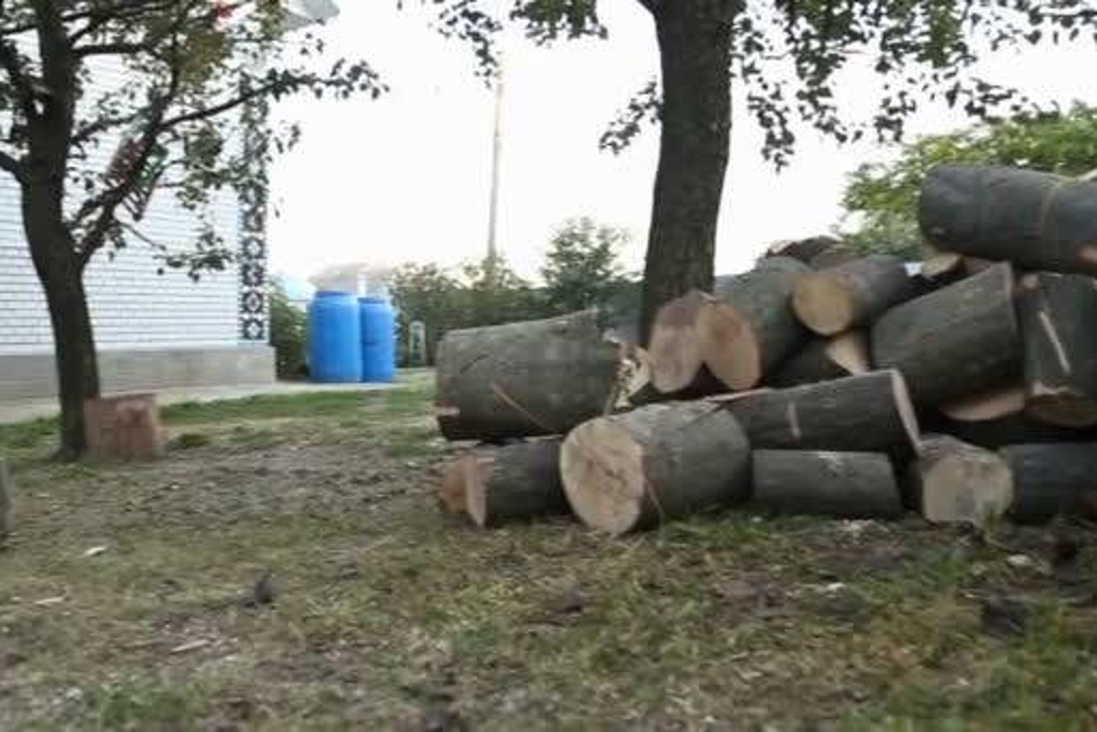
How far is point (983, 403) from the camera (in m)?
4.262
